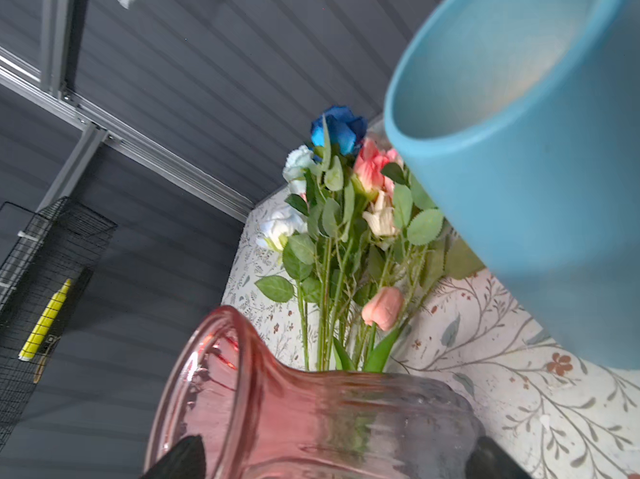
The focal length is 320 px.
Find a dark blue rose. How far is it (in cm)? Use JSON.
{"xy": [345, 125], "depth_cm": 36.4}
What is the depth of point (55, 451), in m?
0.610
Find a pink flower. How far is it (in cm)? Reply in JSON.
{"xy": [381, 312], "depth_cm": 32.4}
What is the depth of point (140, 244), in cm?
77.6
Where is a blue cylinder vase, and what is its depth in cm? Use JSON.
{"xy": [542, 125], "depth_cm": 8.2}
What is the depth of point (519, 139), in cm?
8.4
